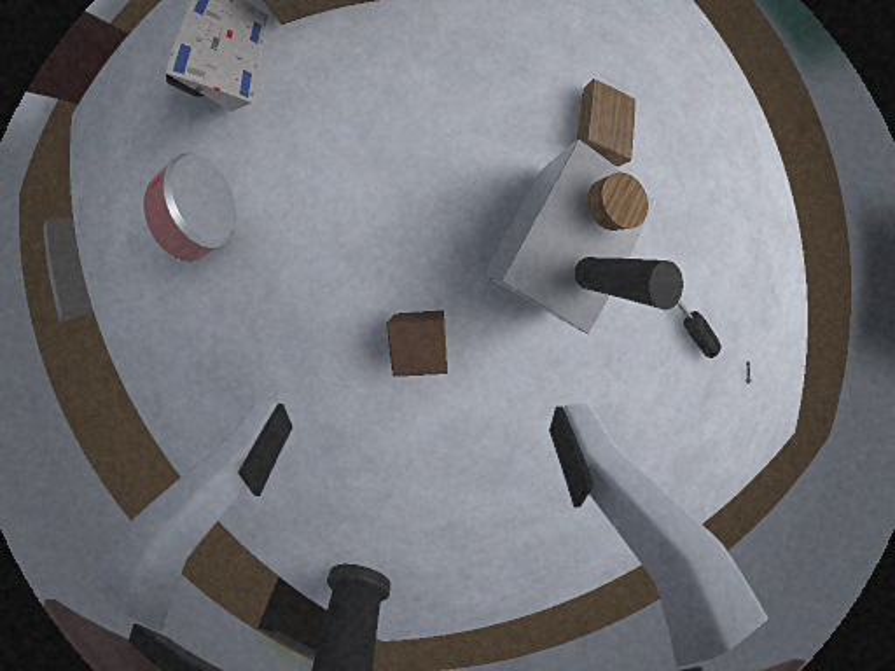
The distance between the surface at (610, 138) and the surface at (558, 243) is 4.9 inches.
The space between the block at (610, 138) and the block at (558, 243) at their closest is 1.3 inches.
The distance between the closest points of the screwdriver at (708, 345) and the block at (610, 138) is 4.8 inches.
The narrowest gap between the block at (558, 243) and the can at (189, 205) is 7.9 inches.
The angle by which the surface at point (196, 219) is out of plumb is 1 degree.
